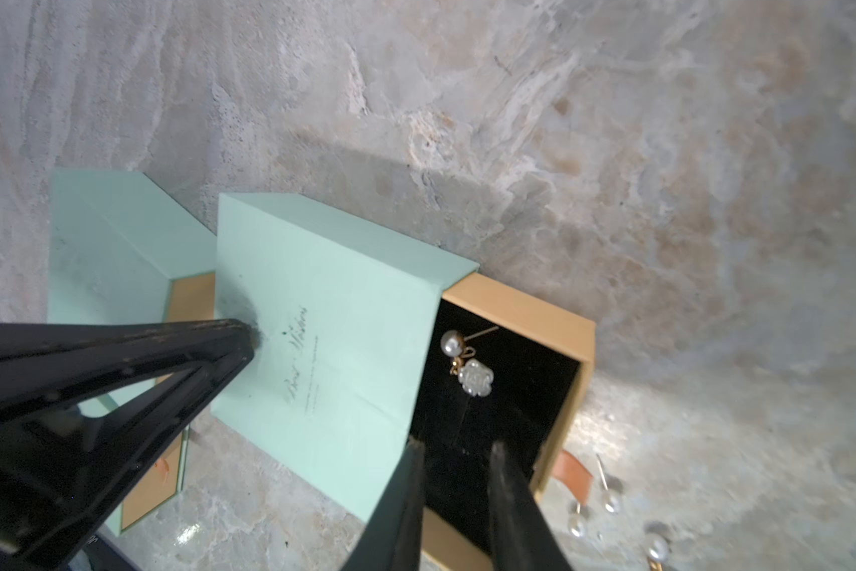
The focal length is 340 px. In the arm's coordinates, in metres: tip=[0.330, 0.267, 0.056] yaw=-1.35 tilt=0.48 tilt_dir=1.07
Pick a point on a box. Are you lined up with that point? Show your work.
Box: pixel (132, 250)
Spot straight below the gripper: (486, 419)
Gap right in the picture ≈ -0.157 m
Gap up in the picture ≈ 0.050 m
Picture right, in the arm's axes = (cos(yaw), sin(yaw)) = (cos(-1.35), sin(-1.35)) = (0.219, -0.976)
Picture up, in the arm's axes = (-sin(yaw), cos(yaw)) = (0.976, 0.219)
Move = gap right × picture right + gap up × picture up = -0.157 × (0.219, -0.976) + 0.050 × (0.976, 0.219) = (0.014, 0.164) m
New position = tip + move = (0.330, 0.267) + (0.014, 0.164) = (0.344, 0.431) m
Distance to move = √(0.014² + 0.164²) = 0.165 m
Lined up (within 0.02 m)? 0.165 ≥ 0.02, so no
